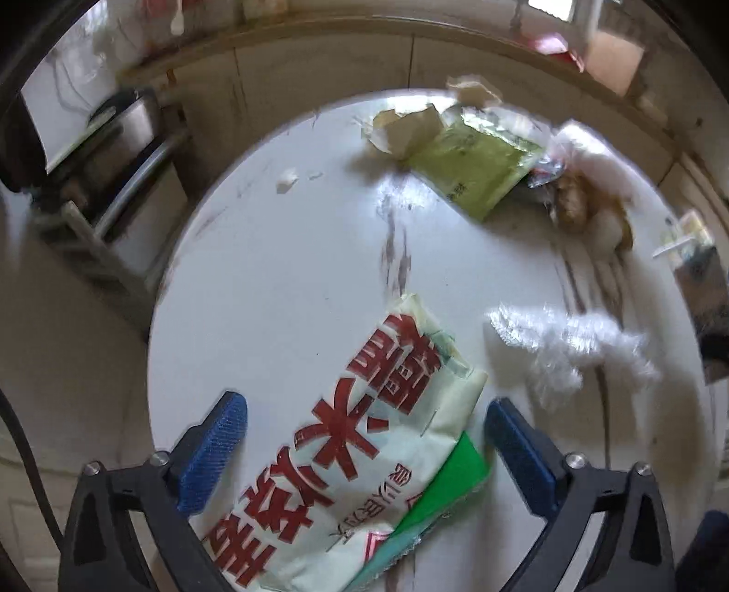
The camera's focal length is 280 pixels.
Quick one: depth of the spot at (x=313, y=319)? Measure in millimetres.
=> 128 mm
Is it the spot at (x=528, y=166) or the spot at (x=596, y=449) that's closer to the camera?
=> The spot at (x=596, y=449)
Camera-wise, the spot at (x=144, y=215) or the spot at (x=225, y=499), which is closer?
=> The spot at (x=225, y=499)
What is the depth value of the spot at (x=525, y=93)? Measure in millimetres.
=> 617 mm
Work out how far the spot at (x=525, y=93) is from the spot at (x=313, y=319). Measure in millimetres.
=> 921 mm
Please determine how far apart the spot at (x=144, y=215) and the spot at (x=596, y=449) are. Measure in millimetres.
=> 944 mm
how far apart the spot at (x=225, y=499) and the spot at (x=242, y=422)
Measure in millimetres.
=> 36 mm
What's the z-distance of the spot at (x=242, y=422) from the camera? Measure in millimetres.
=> 102 mm
